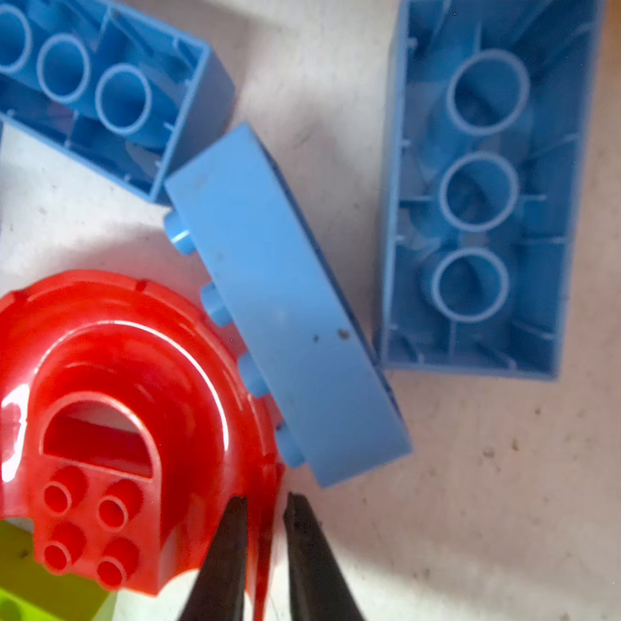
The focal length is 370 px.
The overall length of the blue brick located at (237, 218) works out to 6.3cm.
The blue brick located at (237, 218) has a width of 2.0cm.
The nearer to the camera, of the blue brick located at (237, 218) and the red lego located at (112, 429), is the blue brick.
